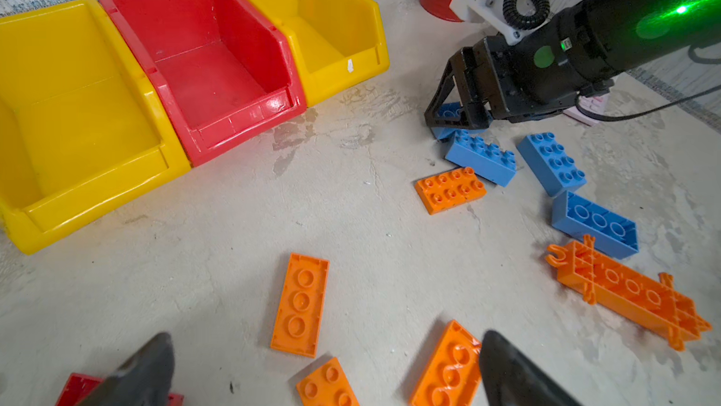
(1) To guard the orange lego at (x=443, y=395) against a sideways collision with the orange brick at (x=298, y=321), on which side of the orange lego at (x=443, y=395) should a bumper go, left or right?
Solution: left
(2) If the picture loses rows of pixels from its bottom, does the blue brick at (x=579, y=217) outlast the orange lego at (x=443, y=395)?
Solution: yes
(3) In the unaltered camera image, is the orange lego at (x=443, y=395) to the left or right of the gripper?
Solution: right
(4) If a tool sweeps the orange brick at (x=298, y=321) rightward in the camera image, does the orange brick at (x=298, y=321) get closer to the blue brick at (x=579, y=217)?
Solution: yes
